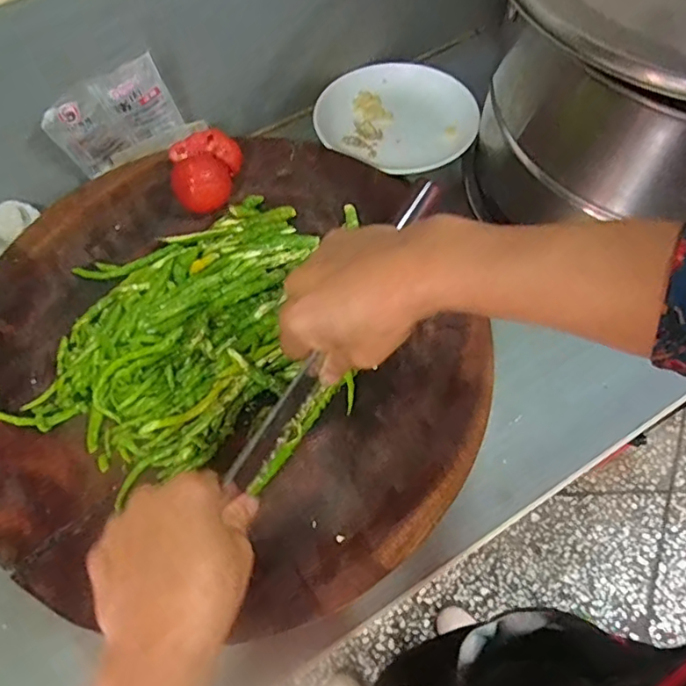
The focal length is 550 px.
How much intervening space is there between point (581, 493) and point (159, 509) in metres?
1.12

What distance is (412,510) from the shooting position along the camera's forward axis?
0.41 m

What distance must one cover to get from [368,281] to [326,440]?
172 millimetres

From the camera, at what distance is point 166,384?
437 mm

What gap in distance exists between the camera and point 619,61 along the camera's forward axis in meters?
0.35

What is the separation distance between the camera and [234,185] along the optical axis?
530mm

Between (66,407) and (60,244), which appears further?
(60,244)

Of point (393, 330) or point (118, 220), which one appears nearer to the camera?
point (393, 330)

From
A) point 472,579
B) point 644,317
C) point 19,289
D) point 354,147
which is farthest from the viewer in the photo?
point 472,579

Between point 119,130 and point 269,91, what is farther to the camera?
point 269,91

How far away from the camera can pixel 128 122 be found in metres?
0.49

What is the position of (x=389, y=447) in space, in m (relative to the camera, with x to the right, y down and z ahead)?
(0.036, 0.081, 0.426)

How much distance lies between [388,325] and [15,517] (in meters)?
0.31

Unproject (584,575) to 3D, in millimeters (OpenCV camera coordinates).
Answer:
(492, 474, 1127)

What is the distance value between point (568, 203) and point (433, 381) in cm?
18.6

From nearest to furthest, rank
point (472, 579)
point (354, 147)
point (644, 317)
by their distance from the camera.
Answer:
point (644, 317) → point (354, 147) → point (472, 579)

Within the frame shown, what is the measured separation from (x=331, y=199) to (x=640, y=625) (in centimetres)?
104.9

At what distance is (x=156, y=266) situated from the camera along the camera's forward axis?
1.543 feet

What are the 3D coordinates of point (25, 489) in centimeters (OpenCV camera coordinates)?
(-23.6, 10.9, 40.6)

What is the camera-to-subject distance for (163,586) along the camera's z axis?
0.834 feet

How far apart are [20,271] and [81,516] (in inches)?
8.77

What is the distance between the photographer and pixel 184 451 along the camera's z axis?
414 millimetres

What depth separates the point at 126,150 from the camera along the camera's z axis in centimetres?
51.6
